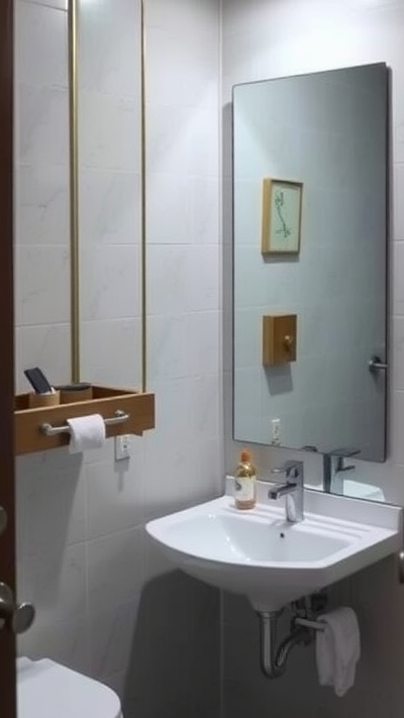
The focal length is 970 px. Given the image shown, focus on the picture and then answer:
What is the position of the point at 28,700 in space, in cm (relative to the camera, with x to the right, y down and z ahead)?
(-41, 80, 227)

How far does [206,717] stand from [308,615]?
64 cm

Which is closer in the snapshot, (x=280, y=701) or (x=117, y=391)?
(x=117, y=391)

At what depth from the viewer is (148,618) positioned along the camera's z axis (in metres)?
2.94

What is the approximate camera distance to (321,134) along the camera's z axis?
282 cm

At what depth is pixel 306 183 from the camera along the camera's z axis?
2870 millimetres

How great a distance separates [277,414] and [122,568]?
2.16ft

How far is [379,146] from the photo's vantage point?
2685 mm

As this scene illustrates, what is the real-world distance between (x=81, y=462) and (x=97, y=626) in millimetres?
491

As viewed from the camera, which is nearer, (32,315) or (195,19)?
(32,315)

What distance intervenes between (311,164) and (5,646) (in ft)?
5.84

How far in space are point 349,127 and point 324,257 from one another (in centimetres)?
37

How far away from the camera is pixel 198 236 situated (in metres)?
3.01

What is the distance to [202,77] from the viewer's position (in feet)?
9.80

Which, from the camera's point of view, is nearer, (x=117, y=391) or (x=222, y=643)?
(x=117, y=391)

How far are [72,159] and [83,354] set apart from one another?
1.71ft

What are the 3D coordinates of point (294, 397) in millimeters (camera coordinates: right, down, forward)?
(281, 117, 2953)

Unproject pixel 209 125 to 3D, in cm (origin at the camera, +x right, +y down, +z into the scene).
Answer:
(2, -73, 303)

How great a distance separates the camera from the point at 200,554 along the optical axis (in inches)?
100

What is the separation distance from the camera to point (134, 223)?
109 inches

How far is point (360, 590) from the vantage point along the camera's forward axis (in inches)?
112
